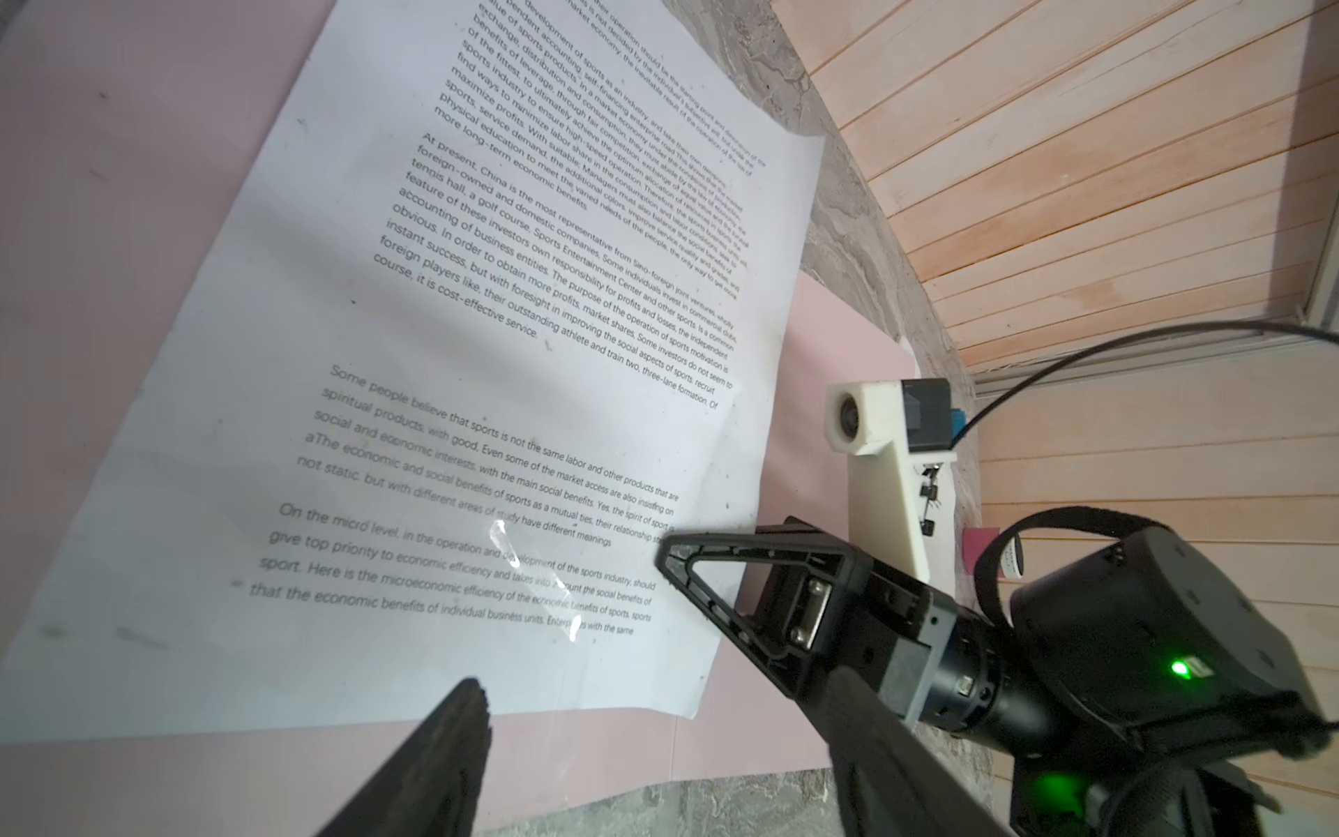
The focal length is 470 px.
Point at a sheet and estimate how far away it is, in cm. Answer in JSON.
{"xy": [457, 385], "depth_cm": 17.1}
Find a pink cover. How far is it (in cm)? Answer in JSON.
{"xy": [141, 88], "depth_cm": 12.3}
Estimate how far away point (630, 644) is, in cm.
21.2
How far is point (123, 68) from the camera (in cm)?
12.1
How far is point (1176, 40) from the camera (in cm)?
41.7
